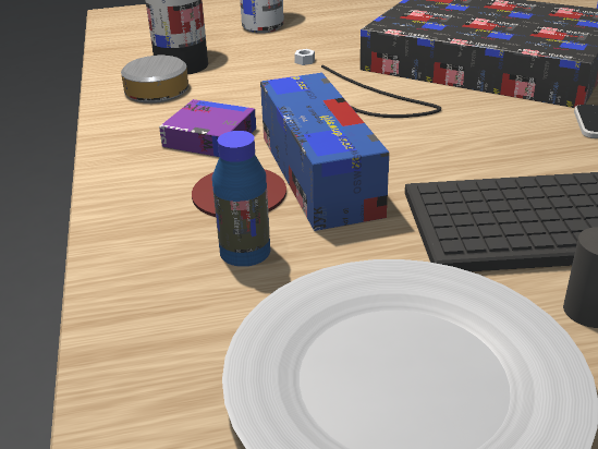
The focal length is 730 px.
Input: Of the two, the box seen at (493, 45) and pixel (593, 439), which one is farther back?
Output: The box seen at (493, 45) is the more distant one.
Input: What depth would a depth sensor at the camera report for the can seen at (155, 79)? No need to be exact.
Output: The camera is 36 inches from the can seen at (155, 79).
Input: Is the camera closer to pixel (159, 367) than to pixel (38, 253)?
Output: yes
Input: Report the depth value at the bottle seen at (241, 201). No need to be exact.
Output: It's about 23 inches away.
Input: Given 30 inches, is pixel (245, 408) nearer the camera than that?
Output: yes
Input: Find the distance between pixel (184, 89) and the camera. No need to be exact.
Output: Around 37 inches.
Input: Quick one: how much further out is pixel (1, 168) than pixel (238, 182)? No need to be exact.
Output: by 65 inches
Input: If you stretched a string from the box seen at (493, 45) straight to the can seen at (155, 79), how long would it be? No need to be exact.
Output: I get 17 inches.
